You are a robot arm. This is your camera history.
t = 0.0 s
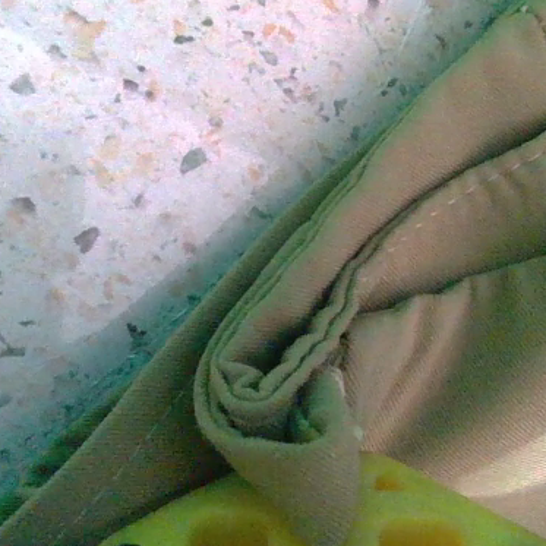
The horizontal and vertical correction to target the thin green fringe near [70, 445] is 4 cm left and 2 cm up.
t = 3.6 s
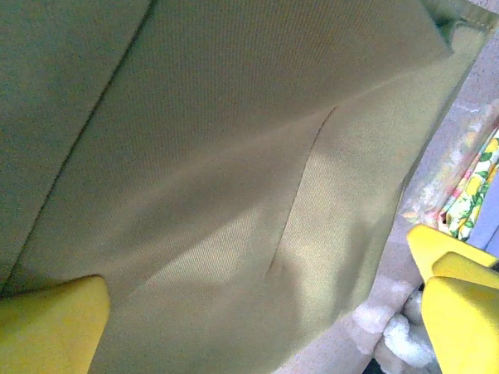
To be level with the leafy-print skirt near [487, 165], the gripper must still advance 31 cm.
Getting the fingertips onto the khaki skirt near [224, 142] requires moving 1 cm left, 4 cm up and 1 cm forward.
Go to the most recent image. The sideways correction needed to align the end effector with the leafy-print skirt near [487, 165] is 29 cm right.
